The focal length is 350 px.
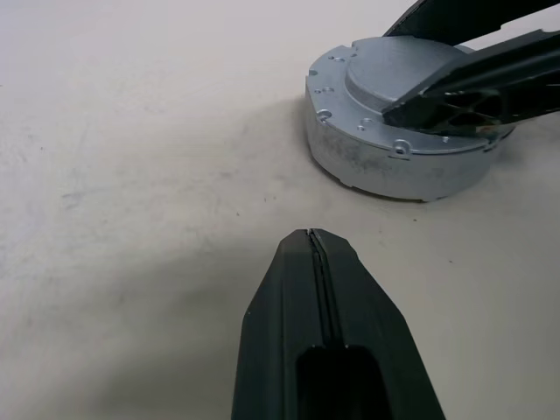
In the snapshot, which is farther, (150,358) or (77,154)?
(77,154)

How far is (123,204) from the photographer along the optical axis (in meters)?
0.149

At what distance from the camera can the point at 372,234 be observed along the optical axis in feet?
0.459

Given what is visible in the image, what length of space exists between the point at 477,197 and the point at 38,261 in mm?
183

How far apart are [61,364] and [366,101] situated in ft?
0.469

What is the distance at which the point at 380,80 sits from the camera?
0.144 metres

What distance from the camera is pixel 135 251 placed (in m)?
0.132

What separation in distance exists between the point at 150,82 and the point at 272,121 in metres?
0.089

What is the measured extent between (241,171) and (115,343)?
8.9 cm

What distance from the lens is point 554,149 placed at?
0.577ft

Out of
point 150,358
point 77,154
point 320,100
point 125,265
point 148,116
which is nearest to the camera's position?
point 150,358

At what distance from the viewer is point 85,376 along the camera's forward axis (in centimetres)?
10.2

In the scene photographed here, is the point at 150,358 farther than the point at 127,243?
No

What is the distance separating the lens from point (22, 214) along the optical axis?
144 millimetres

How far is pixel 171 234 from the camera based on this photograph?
0.138 metres

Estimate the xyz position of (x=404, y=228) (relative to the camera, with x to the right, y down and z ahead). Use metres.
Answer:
(0.052, 0.008, 0.142)

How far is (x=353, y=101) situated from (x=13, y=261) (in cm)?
14.8

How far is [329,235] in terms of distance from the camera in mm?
89

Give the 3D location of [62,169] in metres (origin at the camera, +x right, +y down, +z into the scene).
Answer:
(-0.102, -0.020, 0.163)

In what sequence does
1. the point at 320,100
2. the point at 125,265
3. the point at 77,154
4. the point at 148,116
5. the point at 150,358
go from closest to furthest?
the point at 150,358 < the point at 125,265 < the point at 320,100 < the point at 77,154 < the point at 148,116

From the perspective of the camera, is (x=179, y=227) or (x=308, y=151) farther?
(x=308, y=151)

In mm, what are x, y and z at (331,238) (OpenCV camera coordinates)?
(13, 7, 86)
